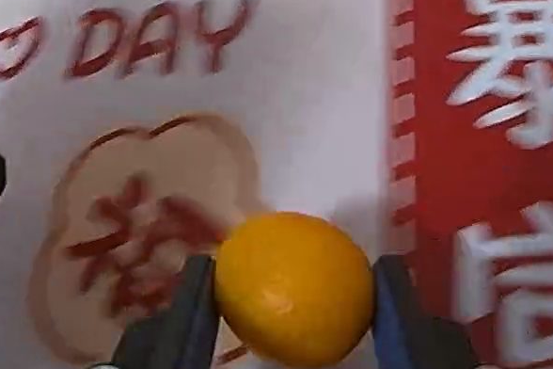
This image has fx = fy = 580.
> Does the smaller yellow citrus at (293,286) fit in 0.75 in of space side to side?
no
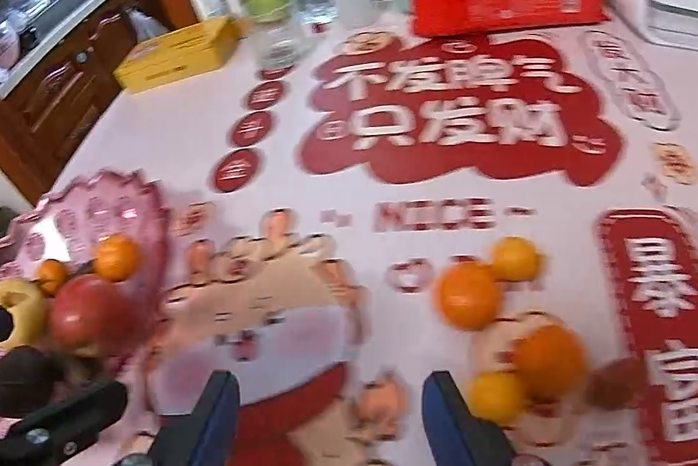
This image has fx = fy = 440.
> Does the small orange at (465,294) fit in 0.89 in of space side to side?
no
